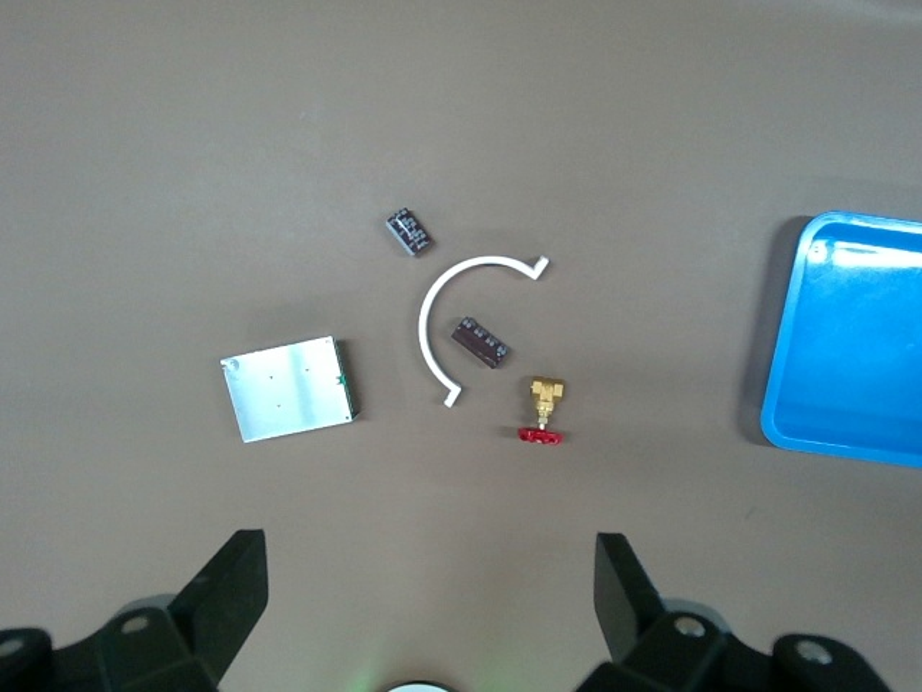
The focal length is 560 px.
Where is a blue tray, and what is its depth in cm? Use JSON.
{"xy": [843, 397], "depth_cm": 64.4}
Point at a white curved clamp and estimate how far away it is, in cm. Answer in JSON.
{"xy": [533, 273], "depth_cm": 61.4}
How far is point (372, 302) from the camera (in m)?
0.647
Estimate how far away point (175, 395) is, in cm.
66.8
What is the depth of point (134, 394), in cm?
66.9
